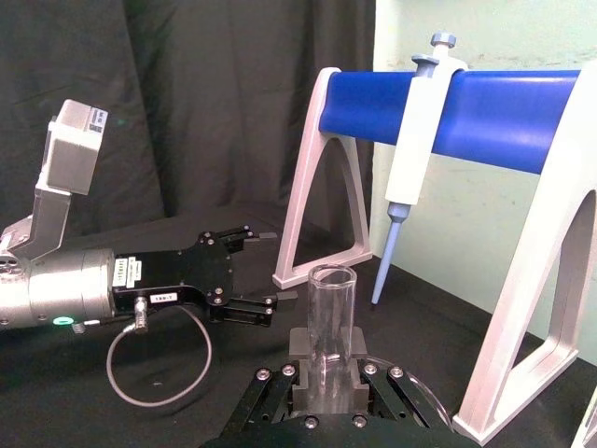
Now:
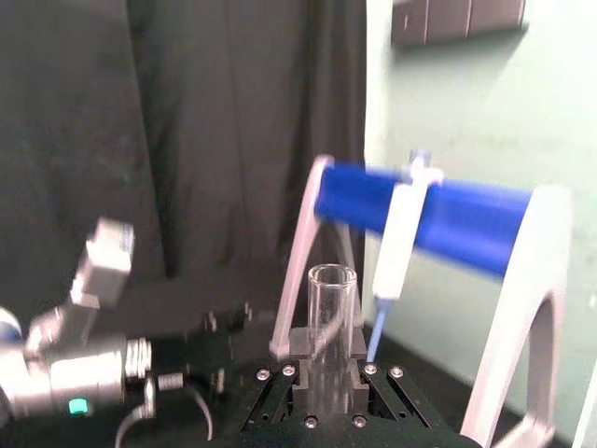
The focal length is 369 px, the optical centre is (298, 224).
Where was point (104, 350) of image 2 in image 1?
[89, 264]
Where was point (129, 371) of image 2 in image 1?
[116, 286]
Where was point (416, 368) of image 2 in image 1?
[427, 297]
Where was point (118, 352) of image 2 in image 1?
[103, 266]
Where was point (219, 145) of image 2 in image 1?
[215, 72]
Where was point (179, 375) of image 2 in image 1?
[173, 295]
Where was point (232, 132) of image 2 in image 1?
[229, 57]
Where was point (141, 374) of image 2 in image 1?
[129, 286]
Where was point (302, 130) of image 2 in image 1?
[305, 57]
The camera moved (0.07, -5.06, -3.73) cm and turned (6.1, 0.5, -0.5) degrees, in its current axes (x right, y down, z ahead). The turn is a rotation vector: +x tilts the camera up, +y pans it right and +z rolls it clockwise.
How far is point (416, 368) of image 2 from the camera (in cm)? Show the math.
In image 1: (427, 297)
Lens distortion: small
Corrected for the turn = (427, 297) rotated by (-6.1, -0.5, 0.5) degrees = (426, 340)
Shift in y = 340 - 368 = -28 px
Pixels from centre = 340 - 224 = 116 px
Depth = (focal length * move down - pixels from centre * move ahead) / shift = (369 * (-5.06) - 116 * (-3.73)) / (-28) = (-1867.14 - (-432.68)) / (-28) = -1434.46 / (-28) = 51.2 cm
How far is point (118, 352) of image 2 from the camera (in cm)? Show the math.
In image 1: (103, 266)
Lens distortion: small
Corrected for the turn = (103, 266) rotated by (-6.1, -0.5, 0.5) degrees = (95, 305)
Shift in y = 305 - 352 = -47 px
Pixels from centre = 305 - 224 = 81 px
Depth = (focal length * move down - pixels from centre * move ahead) / shift = (369 * (-5.06) - 81 * (-3.73)) / (-47) = (-1867.14 - (-302.13)) / (-47) = -1565.01 / (-47) = 33.3 cm
